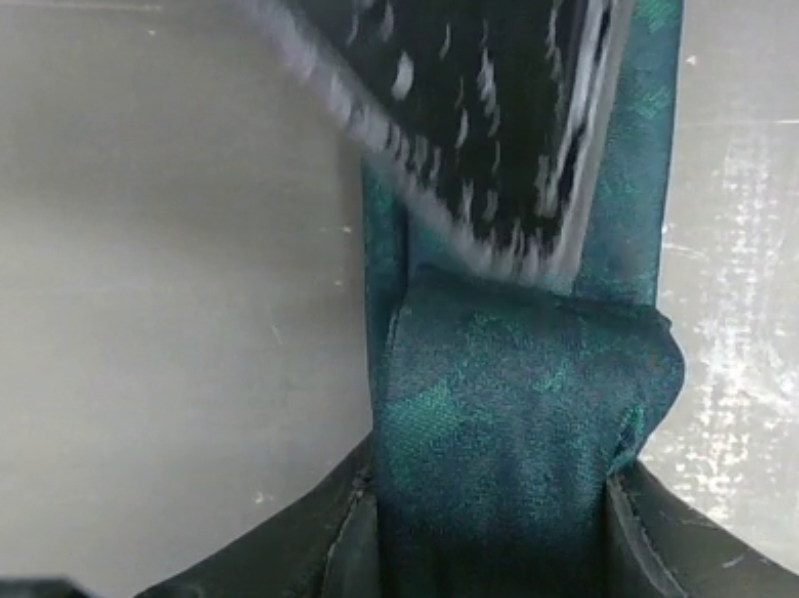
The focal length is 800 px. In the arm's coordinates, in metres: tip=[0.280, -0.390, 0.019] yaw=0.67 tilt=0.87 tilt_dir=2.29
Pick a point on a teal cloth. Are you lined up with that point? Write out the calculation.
Teal cloth: at (513, 394)
Where the gripper would land if lowered vertically: (495, 446)
Offset right in the image: about 0.006 m
Offset up in the image: about 0.012 m
Image right, in the arm's axes = (cos(yaw), sin(yaw)) = (cos(0.67), sin(0.67)) = (0.784, 0.621)
Image up, in the arm's axes = (-sin(yaw), cos(yaw)) = (-0.621, 0.784)
Move = offset right * image right + offset up * image up = 0.006 * (0.784, 0.621) + 0.012 * (-0.621, 0.784) = (-0.003, 0.013) m
Target = tip + move = (0.280, -0.390) + (-0.003, 0.013) = (0.277, -0.377) m
Length of the move = sqrt((-0.003)^2 + 0.013^2) = 0.013 m
Lined up (within 0.02 m)? 0.013 < 0.02, so yes
